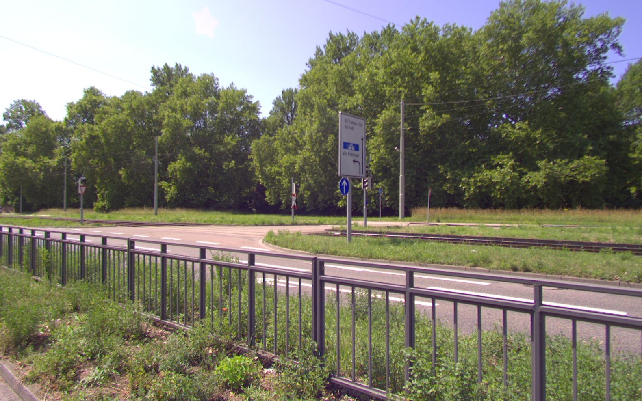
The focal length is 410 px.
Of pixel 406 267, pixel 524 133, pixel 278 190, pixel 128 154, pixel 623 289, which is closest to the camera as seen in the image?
pixel 623 289

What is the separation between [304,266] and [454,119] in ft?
126

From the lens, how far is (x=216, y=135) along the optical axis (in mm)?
65901

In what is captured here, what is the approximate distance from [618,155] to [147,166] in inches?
2396

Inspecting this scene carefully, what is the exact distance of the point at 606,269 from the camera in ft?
30.2

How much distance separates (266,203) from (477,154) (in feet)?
116

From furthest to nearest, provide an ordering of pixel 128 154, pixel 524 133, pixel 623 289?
pixel 128 154
pixel 524 133
pixel 623 289

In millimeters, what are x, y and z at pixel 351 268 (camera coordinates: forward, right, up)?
(10887, 793, -1753)

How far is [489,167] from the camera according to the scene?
41286mm

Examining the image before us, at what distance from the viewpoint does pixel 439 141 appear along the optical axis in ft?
141

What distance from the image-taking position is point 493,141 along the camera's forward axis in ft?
149

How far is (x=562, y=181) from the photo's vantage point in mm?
38108

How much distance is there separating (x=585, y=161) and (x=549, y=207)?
4839 mm

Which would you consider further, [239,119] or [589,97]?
[239,119]

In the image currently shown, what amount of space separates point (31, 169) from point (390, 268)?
3447 inches

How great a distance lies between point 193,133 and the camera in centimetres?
6627

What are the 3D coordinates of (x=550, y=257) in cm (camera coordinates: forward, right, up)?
(1037, 558, -136)

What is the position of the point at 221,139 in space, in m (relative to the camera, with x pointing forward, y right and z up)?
(68.90, -17.24, 10.23)

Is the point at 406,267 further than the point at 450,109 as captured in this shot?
No

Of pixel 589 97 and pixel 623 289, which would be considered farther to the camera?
pixel 589 97

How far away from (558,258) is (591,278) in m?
1.36

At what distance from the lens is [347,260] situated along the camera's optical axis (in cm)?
1258

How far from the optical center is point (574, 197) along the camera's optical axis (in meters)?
39.5
